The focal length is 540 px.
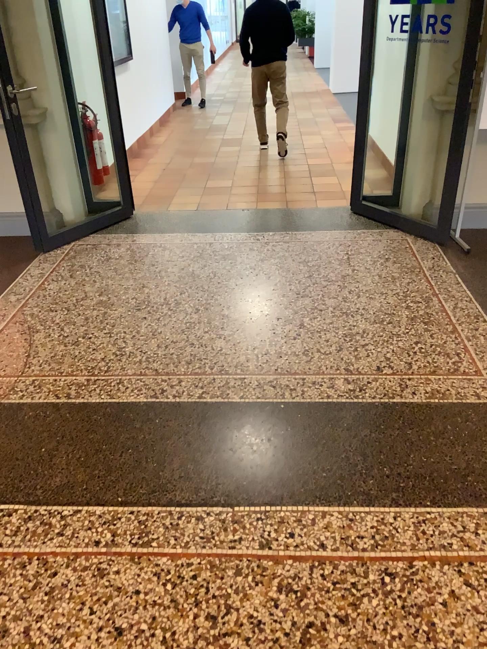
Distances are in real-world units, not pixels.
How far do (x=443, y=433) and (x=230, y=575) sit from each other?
99 cm

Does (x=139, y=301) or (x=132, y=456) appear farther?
(x=139, y=301)

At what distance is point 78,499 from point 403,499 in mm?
1091

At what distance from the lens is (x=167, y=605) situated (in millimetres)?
1507

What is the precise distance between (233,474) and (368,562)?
544 millimetres

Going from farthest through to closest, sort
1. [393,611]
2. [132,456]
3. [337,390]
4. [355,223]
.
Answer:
[355,223]
[337,390]
[132,456]
[393,611]

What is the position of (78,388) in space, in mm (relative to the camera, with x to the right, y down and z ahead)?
(-732, 315, 2412)

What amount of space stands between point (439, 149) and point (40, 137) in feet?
9.26

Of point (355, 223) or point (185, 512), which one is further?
point (355, 223)

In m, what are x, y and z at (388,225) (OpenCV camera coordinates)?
(1.09, -0.69, 4.03)

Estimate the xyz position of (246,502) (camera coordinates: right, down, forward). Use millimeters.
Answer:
(12, 617, 1805)

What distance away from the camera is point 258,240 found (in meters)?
3.89

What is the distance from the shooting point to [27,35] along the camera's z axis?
11.6 feet

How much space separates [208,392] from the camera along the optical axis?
2.35 meters

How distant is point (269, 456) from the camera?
200 centimetres

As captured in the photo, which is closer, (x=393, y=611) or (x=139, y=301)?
(x=393, y=611)

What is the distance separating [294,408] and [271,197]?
111 inches

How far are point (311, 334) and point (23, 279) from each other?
1.95 m

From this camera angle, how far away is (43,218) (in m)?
4.00

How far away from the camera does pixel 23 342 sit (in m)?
2.78

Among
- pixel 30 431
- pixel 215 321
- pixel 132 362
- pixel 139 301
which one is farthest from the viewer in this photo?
pixel 139 301

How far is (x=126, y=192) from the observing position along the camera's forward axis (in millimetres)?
4219

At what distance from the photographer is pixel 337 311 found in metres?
2.94
